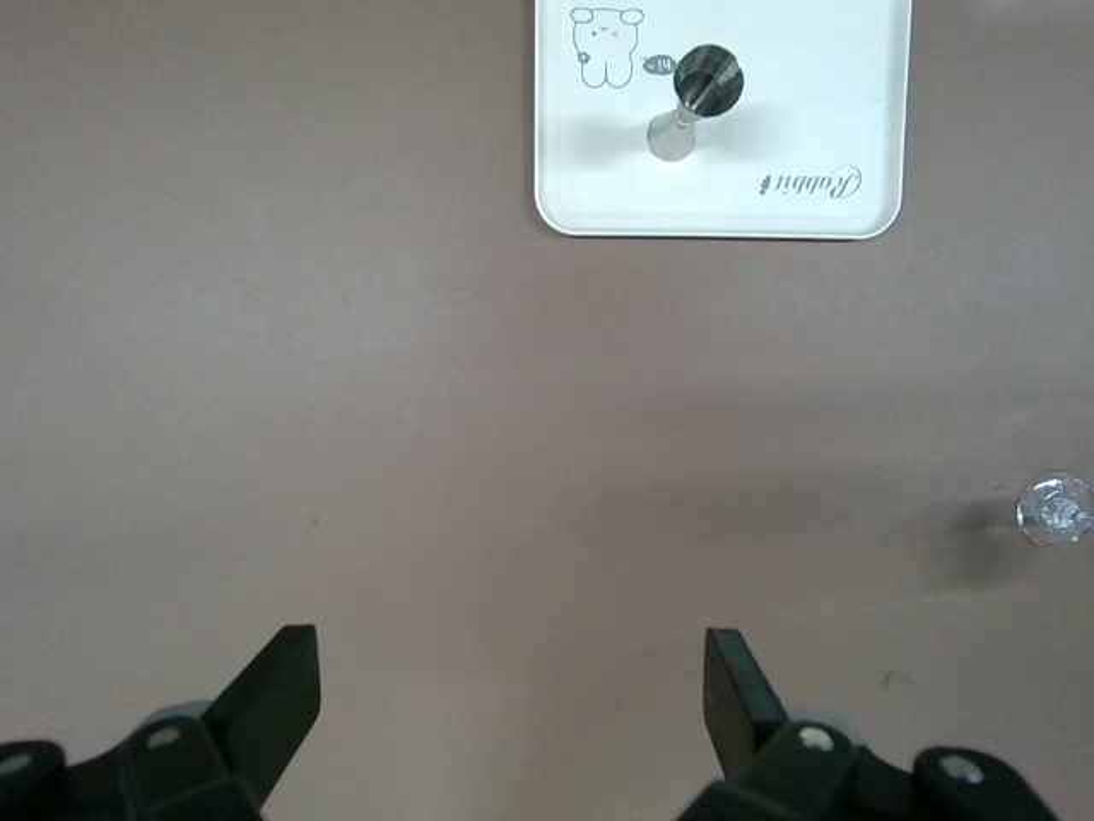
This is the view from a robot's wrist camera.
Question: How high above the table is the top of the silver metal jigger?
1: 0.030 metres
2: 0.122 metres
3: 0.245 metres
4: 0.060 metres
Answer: 2

